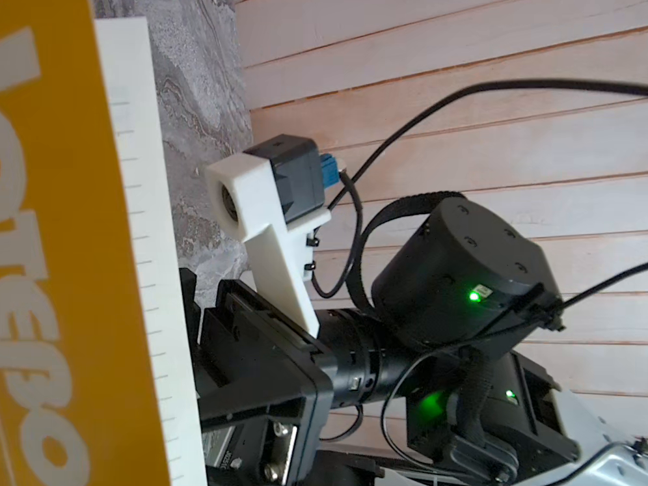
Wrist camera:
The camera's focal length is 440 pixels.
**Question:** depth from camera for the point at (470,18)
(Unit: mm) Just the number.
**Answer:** 560

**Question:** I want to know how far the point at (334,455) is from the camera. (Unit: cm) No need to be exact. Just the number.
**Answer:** 42

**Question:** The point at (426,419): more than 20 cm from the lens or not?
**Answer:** yes

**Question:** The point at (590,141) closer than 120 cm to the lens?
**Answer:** yes

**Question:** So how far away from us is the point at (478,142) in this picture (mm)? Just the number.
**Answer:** 605

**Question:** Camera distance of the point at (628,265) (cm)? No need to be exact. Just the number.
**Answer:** 64

